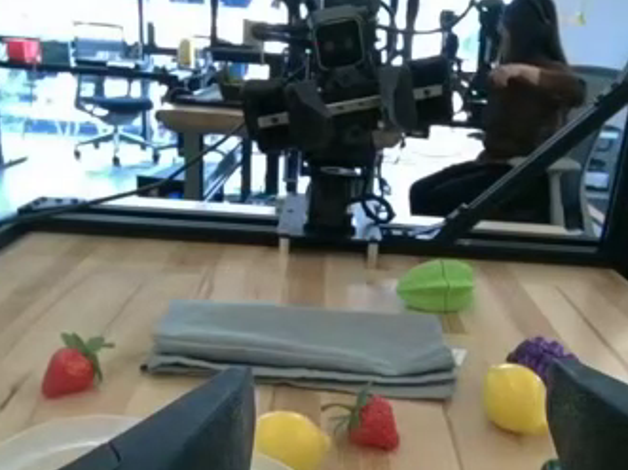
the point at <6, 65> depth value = 416.8 centimeters
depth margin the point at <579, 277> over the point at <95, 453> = 65.2 centimeters
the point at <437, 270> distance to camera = 61.7 centimeters
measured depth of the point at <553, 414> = 10.0 centimeters
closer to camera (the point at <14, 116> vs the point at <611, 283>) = the point at <611, 283>
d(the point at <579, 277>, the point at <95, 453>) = 73.9 centimeters
